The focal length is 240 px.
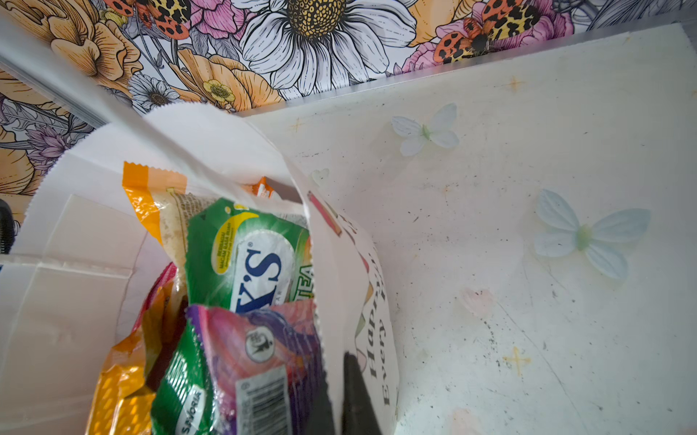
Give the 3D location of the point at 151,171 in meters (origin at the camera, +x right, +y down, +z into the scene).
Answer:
(-0.108, -0.032, 0.138)

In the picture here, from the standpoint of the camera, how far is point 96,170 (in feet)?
0.496

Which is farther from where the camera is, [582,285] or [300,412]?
[582,285]

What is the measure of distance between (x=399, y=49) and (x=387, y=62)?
3.0cm

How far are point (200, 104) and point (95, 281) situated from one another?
146 mm

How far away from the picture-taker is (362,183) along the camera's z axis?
1.319 feet

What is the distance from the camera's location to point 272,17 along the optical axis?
409 millimetres

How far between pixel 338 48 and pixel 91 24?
0.453 metres

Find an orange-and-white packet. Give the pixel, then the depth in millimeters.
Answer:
(154, 195), 135 millimeters

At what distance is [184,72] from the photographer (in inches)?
20.39

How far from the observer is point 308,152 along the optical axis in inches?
18.16

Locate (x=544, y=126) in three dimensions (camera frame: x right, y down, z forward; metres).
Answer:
(0.285, -0.137, 0.343)

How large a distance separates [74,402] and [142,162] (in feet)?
0.457

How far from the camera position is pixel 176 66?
19.90 inches

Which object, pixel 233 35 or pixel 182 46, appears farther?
pixel 182 46

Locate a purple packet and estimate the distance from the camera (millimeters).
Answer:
(261,339), 90 millimeters

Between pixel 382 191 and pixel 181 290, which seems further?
pixel 382 191

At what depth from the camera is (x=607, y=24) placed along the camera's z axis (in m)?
0.384

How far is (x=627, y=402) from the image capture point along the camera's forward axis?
23.0cm
